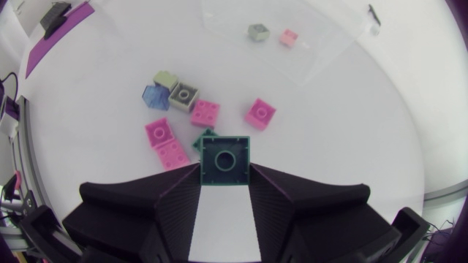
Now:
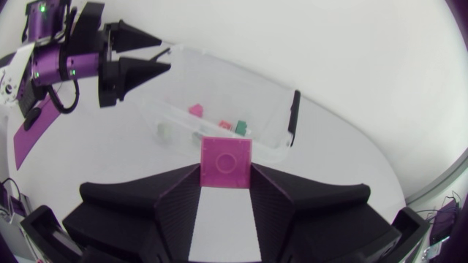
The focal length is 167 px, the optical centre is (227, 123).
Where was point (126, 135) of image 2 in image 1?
[167, 21]
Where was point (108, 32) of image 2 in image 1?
out of view
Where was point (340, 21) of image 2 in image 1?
out of view
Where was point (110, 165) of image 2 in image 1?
[139, 46]
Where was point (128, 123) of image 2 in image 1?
[171, 12]
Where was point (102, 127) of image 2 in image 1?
[138, 16]
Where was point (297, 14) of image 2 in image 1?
out of view
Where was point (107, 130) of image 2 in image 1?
[143, 18]
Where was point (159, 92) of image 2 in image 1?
out of view
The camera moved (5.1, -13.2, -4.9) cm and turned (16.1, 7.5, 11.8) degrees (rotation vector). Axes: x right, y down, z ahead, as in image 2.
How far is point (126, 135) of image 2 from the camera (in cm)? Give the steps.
In image 1: (167, 21)
Lens distortion: too large to triangulate
Depth by eye ≈ 37.1 cm
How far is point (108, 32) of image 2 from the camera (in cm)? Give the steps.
In image 1: out of view, so can't triangulate
Depth by eye ≈ 17.0 cm
